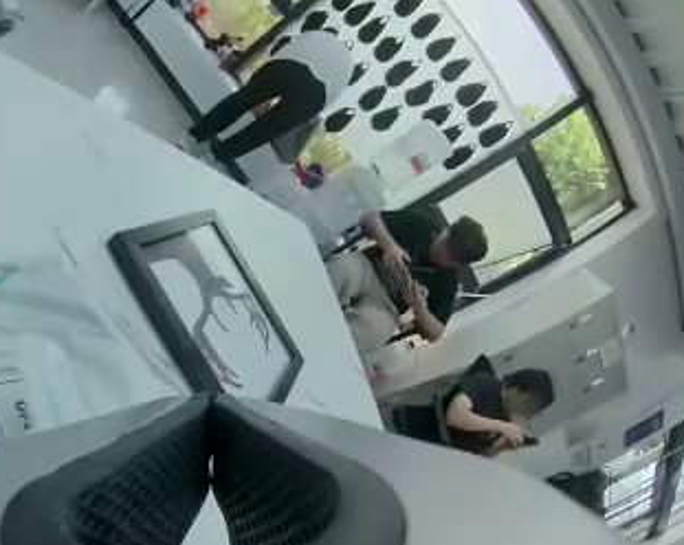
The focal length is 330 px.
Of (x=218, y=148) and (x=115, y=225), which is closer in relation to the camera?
(x=115, y=225)

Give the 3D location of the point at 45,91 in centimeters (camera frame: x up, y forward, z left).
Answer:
(16.0, 18.1, 24.6)

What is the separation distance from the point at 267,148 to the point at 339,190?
620mm

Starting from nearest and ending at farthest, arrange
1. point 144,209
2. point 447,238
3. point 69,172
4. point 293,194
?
1. point 69,172
2. point 144,209
3. point 447,238
4. point 293,194

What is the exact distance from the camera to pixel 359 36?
2.15 meters

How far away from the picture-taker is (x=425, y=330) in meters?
1.68

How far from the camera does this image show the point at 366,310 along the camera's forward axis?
65.95 inches

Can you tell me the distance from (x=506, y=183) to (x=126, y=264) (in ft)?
9.34

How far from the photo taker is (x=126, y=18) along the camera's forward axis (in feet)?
5.79

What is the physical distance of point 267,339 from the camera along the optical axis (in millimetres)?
343

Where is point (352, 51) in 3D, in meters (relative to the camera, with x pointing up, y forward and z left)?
(1.592, 2.198, -0.175)

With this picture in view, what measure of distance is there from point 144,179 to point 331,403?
35.4cm

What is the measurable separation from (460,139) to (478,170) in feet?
0.86

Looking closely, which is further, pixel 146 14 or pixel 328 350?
pixel 146 14

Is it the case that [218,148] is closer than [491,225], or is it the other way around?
[218,148]

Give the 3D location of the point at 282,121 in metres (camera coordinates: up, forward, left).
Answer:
(0.885, 1.821, 0.310)

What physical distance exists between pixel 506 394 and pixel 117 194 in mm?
2109

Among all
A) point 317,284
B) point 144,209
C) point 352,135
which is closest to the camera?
point 144,209

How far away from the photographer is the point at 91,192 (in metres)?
0.20

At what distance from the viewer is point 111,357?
0.16m

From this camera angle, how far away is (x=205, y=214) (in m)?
0.32

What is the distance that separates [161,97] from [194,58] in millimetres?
425

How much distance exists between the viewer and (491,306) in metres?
2.65
